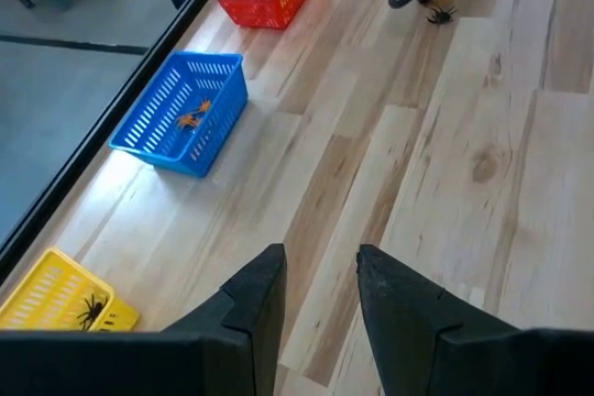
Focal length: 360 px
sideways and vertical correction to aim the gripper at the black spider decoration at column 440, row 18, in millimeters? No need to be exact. Right: 165 mm; up: 117 mm
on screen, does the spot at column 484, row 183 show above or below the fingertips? Above
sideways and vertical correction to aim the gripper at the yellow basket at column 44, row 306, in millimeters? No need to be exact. Left: 263 mm; down: 168 mm
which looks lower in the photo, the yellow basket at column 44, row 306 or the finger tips The yellow basket at column 44, row 306
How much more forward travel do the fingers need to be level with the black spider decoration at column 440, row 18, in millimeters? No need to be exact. 375 mm
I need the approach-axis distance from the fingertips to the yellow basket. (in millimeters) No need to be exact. 203 mm
